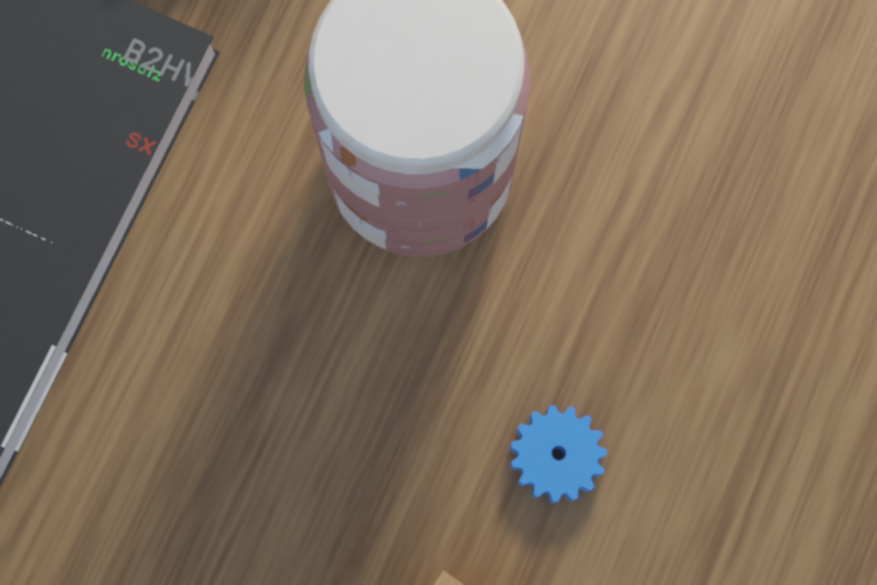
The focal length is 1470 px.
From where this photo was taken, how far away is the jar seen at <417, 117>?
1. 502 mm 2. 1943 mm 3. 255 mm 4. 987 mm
1.

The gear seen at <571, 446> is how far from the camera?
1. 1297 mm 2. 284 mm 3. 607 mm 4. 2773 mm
3.

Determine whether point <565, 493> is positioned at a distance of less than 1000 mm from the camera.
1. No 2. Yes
2.

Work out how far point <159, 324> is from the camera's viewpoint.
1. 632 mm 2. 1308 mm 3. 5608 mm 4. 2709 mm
1.

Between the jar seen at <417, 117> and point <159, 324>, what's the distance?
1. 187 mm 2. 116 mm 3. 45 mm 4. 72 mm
1.

